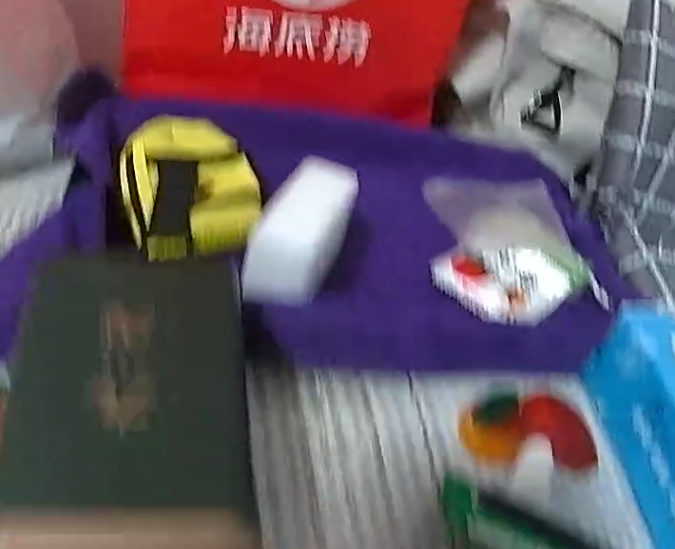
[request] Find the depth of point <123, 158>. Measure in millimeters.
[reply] 330 mm from the camera.
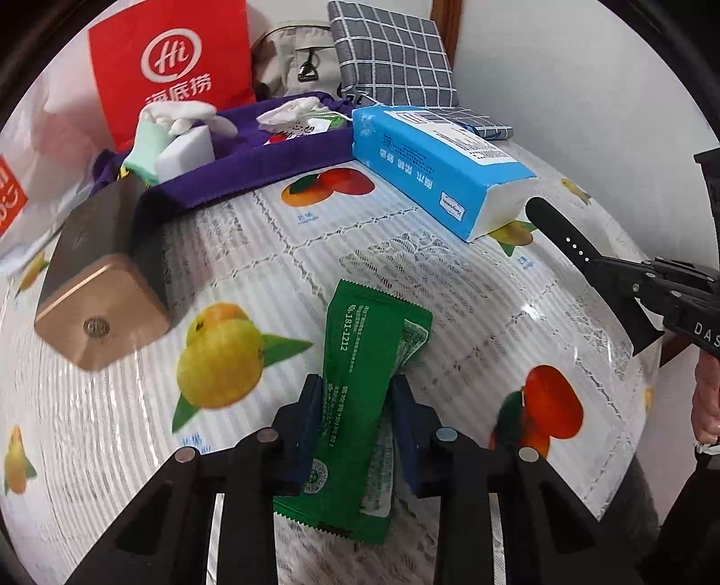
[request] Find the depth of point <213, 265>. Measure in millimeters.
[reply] 170 mm from the camera.
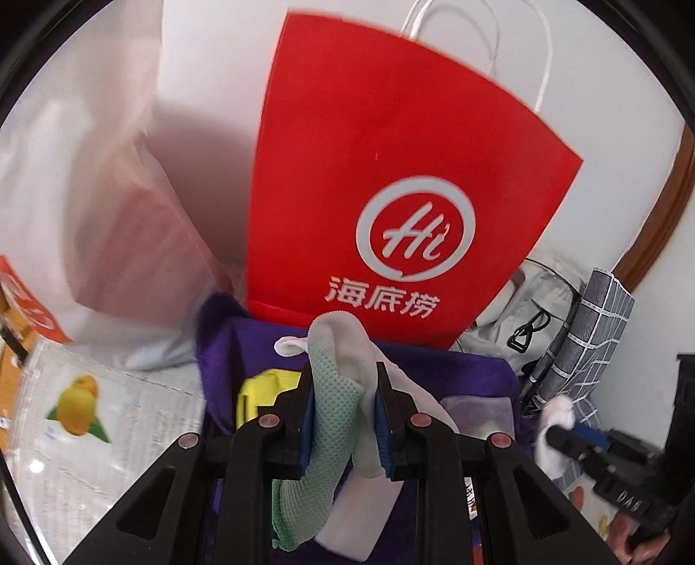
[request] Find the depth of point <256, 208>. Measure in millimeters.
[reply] 159 mm from the camera.
